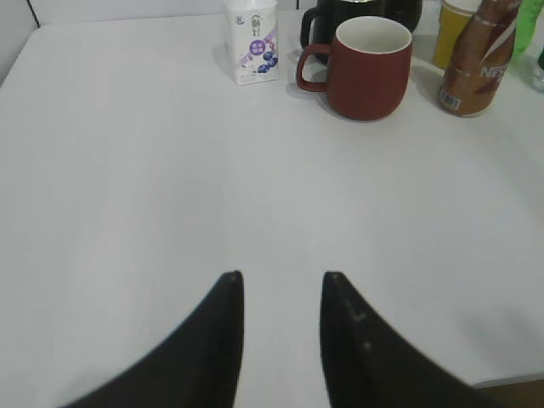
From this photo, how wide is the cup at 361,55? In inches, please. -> 4.5 in
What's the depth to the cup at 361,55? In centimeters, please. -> 40.9 cm
